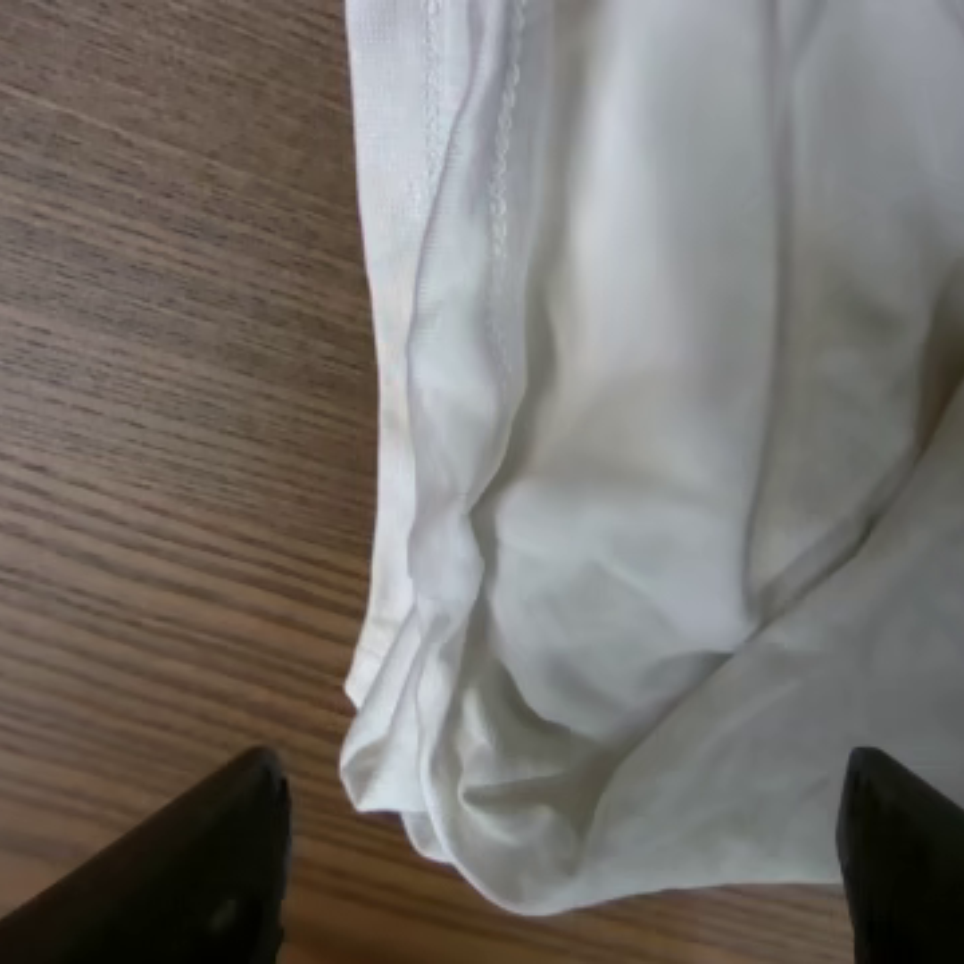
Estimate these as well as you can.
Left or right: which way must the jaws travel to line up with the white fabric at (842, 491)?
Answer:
right
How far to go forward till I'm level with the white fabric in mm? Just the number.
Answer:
66
